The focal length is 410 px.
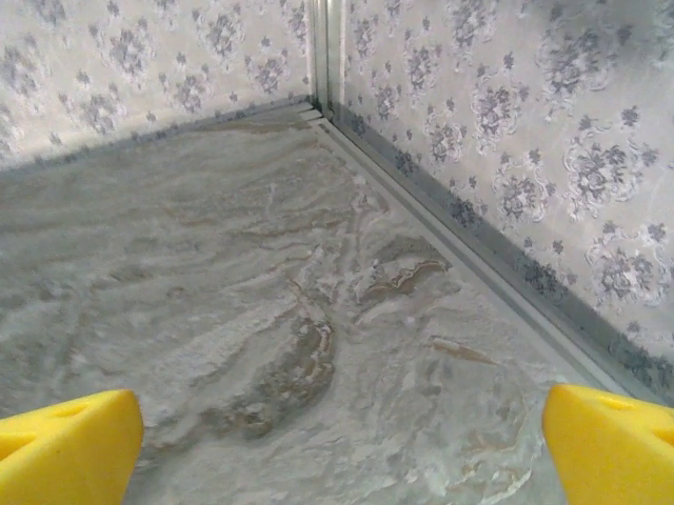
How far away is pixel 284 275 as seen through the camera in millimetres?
372

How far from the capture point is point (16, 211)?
1.419ft

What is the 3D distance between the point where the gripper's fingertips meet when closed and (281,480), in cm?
19.7

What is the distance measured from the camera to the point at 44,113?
48.2 cm

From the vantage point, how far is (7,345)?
32.1cm

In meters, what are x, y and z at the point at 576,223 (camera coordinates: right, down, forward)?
(0.207, -0.026, 0.354)

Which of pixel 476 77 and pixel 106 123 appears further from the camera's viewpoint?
pixel 106 123

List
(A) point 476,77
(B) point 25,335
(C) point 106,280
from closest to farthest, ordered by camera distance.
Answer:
(B) point 25,335 → (C) point 106,280 → (A) point 476,77

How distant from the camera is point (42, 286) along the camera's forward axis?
0.362 m

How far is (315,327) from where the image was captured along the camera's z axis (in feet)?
1.093

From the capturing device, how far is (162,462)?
26.2cm

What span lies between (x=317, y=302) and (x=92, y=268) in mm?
213

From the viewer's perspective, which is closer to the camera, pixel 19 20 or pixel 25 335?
pixel 25 335

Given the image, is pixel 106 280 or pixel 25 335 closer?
pixel 25 335

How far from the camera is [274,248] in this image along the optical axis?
0.396 metres

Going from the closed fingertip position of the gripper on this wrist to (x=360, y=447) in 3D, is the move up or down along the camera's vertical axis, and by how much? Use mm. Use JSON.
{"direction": "down", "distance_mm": 92}

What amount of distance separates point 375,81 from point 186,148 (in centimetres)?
26.1

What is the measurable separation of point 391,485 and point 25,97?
0.548m

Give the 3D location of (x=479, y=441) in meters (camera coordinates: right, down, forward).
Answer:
(0.094, 0.125, 0.271)

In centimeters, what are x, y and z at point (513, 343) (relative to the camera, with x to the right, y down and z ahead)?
(13.8, 7.2, 32.4)

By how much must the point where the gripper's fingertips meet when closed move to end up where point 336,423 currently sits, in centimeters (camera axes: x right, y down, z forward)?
(-0.2, 8.1, 18.6)

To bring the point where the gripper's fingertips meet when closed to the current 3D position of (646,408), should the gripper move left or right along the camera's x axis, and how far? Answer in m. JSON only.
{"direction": "right", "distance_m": 0.056}

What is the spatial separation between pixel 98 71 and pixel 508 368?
1.782 ft

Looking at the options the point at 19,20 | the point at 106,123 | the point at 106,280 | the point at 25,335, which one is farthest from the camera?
the point at 106,123

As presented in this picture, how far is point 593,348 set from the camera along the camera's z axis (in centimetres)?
34.1

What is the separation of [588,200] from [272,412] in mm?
300

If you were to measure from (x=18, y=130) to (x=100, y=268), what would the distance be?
246 mm
